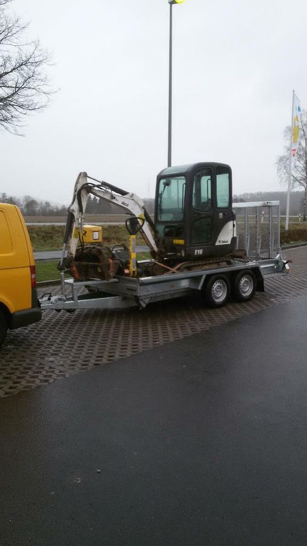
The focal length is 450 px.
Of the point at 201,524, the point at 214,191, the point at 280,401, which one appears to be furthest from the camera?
the point at 214,191

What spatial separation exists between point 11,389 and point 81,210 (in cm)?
390

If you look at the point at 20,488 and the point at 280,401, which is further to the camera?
the point at 280,401

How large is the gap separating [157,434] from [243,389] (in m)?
1.44

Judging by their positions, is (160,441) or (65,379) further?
(65,379)

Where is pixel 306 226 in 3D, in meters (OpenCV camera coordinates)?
(11.89, -3.64, 34.78)

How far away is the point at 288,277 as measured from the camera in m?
13.5

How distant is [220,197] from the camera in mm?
9391

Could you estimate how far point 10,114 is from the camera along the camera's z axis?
42.0ft

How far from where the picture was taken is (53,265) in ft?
46.5

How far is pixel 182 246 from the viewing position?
9.10 meters

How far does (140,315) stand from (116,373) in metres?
3.25

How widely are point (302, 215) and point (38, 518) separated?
55872mm

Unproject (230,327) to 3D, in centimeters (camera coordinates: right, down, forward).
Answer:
(135, 96, 786)

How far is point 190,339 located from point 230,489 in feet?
12.9

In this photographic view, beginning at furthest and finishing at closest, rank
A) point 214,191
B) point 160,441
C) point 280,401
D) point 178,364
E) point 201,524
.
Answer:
point 214,191
point 178,364
point 280,401
point 160,441
point 201,524

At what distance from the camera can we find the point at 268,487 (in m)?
3.32

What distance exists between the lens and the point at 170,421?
14.3 feet

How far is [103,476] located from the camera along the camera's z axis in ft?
11.4

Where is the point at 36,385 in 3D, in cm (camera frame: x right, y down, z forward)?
(-138, 133, 529)

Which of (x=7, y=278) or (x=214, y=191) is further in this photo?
(x=214, y=191)

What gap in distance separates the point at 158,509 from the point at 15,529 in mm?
944

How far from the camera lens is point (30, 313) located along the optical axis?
650 cm
